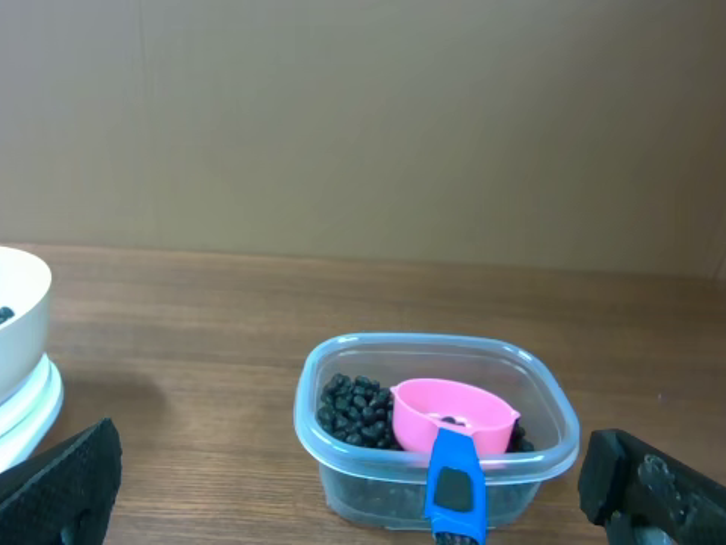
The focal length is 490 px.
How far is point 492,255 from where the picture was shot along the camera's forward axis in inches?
25.30

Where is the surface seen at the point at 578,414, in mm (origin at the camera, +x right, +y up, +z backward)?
(173, -114, -394)

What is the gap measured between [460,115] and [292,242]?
25.6cm

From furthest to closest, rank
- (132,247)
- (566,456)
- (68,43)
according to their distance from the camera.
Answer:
(132,247) → (68,43) → (566,456)

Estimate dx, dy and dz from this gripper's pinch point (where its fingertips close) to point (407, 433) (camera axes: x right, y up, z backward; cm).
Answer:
(2.7, -5.9, -19.1)

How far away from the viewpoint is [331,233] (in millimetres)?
624

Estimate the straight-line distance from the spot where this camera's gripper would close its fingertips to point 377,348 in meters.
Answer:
0.246

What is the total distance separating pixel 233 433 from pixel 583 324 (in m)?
0.377

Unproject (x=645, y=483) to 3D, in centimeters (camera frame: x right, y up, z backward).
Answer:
(4.6, -3.4, -8.0)

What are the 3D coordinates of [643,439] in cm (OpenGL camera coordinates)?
(21.4, -12.7, -37.3)

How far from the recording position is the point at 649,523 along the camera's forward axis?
0.260 ft

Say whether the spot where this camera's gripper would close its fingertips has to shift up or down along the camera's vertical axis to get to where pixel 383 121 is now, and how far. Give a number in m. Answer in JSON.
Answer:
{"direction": "up", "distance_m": 0.209}

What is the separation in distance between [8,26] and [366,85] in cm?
38.7

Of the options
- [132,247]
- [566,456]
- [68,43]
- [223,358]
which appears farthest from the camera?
[132,247]

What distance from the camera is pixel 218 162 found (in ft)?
1.909

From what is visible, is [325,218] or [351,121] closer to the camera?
[351,121]

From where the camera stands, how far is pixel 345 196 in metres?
0.604

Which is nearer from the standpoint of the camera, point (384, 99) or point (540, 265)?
point (384, 99)

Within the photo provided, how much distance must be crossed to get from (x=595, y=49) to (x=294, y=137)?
0.349m

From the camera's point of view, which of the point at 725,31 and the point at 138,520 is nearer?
the point at 138,520

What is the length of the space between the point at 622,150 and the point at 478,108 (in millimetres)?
185

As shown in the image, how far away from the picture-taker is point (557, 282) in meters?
0.616

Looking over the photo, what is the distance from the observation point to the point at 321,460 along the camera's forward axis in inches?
9.81

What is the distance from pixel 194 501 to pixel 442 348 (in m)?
0.186

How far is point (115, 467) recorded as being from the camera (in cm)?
9.4

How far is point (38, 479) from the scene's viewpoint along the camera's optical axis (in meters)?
0.072

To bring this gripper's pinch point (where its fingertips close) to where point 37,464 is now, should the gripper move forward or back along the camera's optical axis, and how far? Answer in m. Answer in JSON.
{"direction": "back", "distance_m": 0.021}
